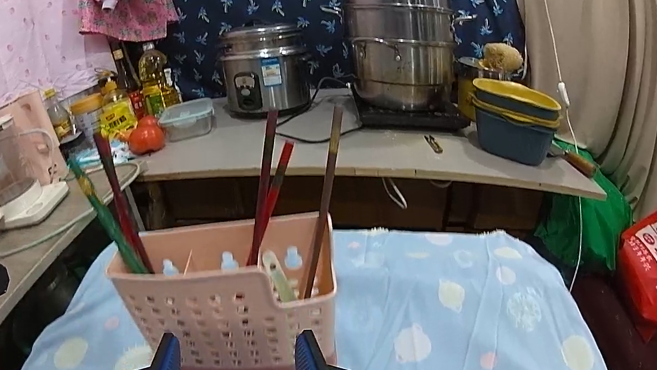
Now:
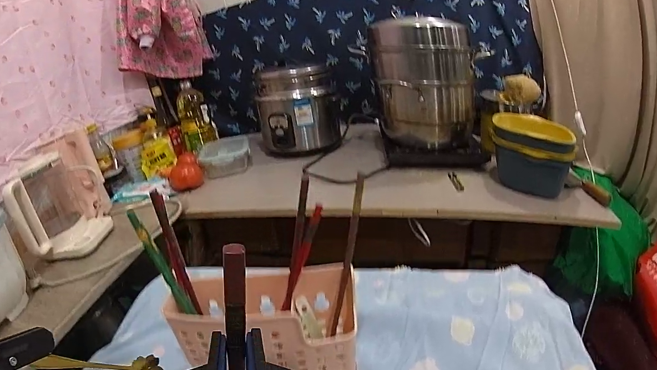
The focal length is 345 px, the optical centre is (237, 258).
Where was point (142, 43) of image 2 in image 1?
[105, 5]
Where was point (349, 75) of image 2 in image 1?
[320, 38]
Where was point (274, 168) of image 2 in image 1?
[240, 129]
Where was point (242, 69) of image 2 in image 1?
[209, 31]
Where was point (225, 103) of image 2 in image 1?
[189, 68]
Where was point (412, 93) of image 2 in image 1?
[387, 51]
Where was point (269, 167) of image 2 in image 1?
[234, 129]
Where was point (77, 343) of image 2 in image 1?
[30, 318]
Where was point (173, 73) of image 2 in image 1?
[136, 36]
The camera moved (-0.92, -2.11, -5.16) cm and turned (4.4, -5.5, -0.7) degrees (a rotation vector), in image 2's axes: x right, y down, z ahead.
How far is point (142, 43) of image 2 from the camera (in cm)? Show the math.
In image 1: (105, 5)
Lens distortion: too large to triangulate
Depth by eye ≈ 94.0 cm
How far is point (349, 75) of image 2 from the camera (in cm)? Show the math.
In image 1: (320, 38)
Lens distortion: too large to triangulate
Depth by eye ≈ 100.9 cm
